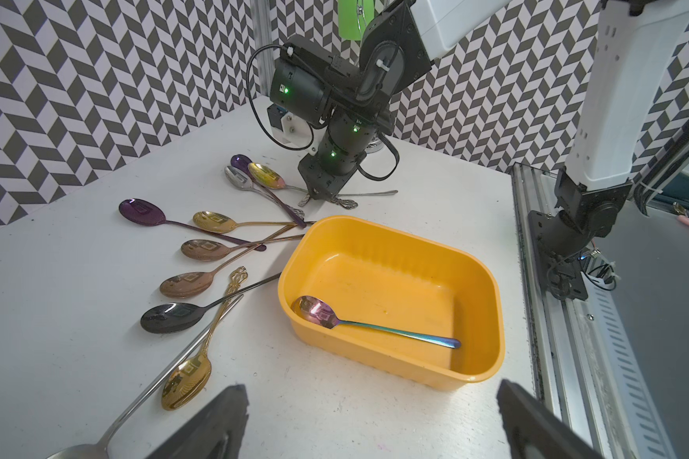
The correct sideways move for the gripper to avoid the black spoon @ <169, 317> is to the right.
The correct sideways move for the gripper to line up with the storage box @ <392, 279> is to the right.
From the camera's view, relative to the gold spoon @ <190, 376>, the storage box @ <392, 279> is on the right.
Sliding the storage box @ <392, 279> over to the gold spoon @ <190, 376> would move it in the image in this vertical direction: down.
